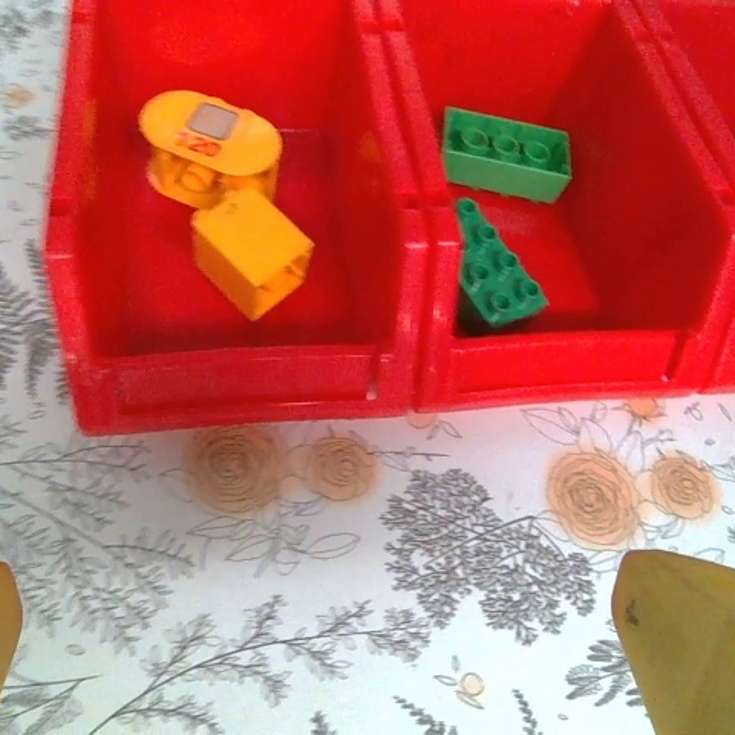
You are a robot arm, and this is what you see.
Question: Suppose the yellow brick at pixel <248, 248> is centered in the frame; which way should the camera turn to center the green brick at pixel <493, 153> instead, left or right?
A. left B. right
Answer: B

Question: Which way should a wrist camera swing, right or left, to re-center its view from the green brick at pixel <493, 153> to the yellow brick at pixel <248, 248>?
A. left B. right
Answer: A

